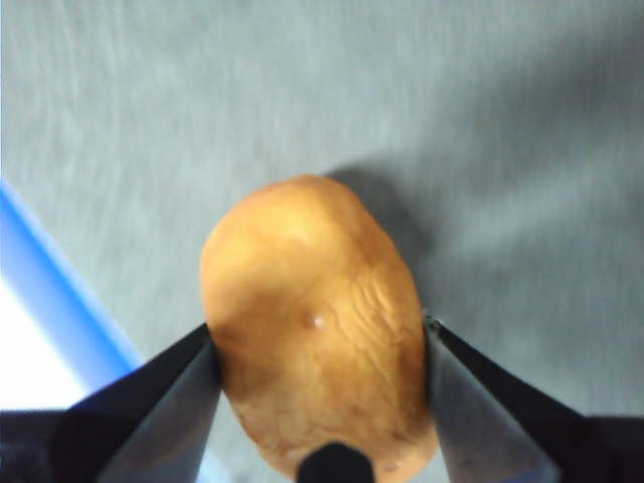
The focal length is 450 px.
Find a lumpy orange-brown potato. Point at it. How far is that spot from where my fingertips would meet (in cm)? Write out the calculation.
Where the fingertips would meet: at (329, 327), depth ≈ 13.4 cm
Lumpy orange-brown potato: at (314, 316), depth ≈ 10.2 cm
Forward = object depth − fingertip depth = 10.2 − 13.4 = -3.2 cm
Right of the fingertips ≈ -0.3 cm
Down from the fingertips ≈ -0.9 cm
Total distance = √(forward² + right² + down²) = √((-3.2)² + (-0.3)² + (-0.9)²) = 3.3 cm
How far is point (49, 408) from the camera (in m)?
0.182
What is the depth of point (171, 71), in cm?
14.6
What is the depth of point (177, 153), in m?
0.152
